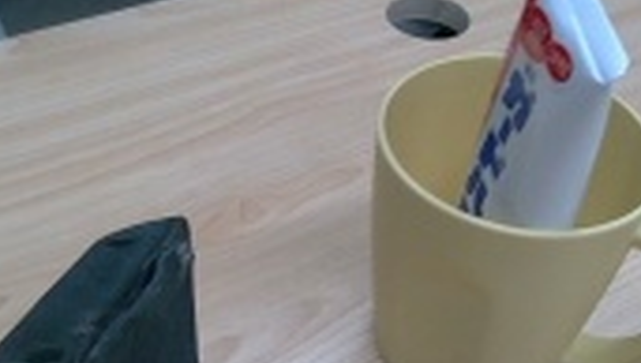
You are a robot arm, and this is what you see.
Prompt: Find the distance between point (406,230) and the camera.
a) 124 mm b) 240 mm
Response: b

Prompt: What's the 3D distance point (380,275) to point (391,342)?
a) 30 mm b) 14 mm c) 64 mm d) 139 mm
Response: a

Prompt: depth check: point (560,65) beyond point (564,308)?
a) No b) Yes
Response: a

